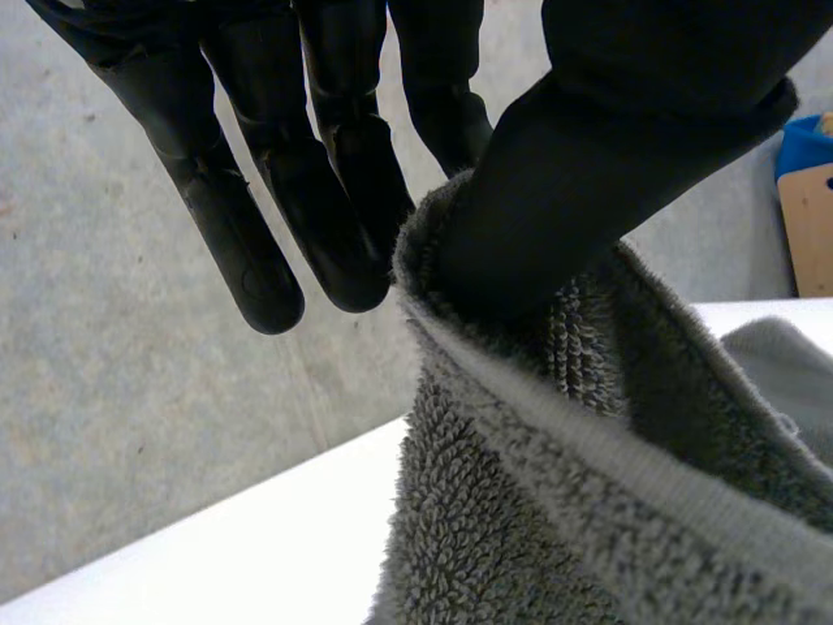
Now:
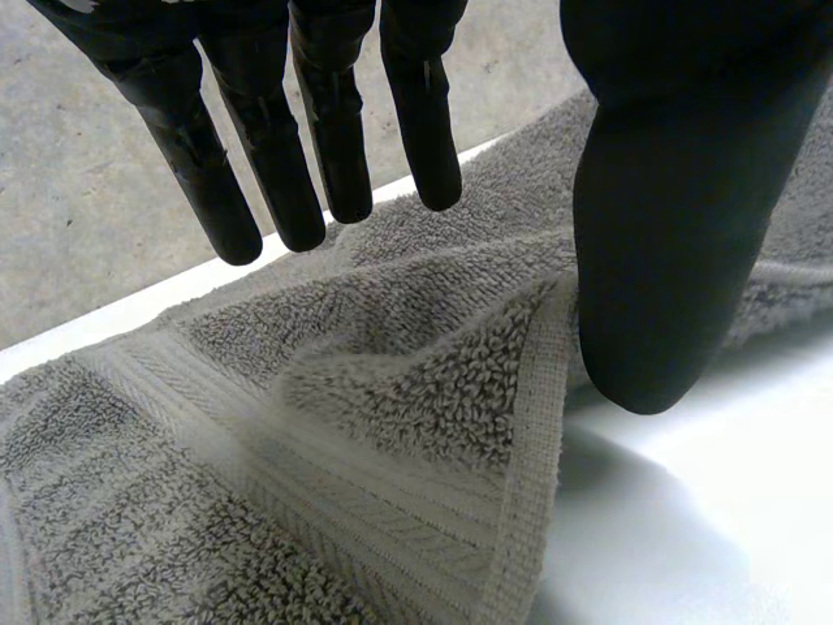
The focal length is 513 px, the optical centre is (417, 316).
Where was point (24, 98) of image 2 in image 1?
[123, 343]
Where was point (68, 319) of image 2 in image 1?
[122, 544]
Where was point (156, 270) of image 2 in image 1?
[212, 492]
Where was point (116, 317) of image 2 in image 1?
[171, 552]
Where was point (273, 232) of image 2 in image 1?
[324, 451]
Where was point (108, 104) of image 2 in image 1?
[192, 344]
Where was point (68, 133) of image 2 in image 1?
[154, 370]
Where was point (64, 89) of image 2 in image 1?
[157, 333]
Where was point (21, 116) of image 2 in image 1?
[118, 358]
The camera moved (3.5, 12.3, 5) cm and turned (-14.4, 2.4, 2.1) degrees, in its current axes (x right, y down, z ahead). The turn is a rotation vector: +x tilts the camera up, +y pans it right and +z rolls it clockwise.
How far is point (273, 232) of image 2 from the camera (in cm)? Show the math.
In image 1: (324, 451)
Lens distortion: small
Corrected for the turn = (324, 451) rotated by (14.4, -2.4, -2.1) degrees = (308, 323)
Shift in y = 323 − 232 = 91 px
Pixels from centre = 323 − 316 = 7 px
Depth = (focal length × move down − pixels from centre × move ahead) ÷ shift = (513 × 12.3 − 7 × 5) ÷ 91 = (6309.9 − 35) ÷ 91 = 6274.9 ÷ 91 = 69.0 cm
